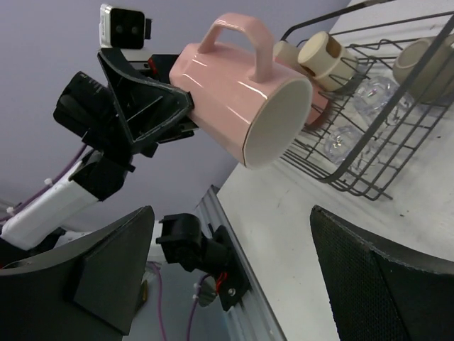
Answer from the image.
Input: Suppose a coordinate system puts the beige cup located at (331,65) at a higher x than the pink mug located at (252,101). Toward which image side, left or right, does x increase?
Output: right
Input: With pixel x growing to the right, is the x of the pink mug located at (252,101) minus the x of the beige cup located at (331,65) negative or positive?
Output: negative
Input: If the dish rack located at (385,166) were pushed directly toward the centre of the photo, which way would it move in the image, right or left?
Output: left
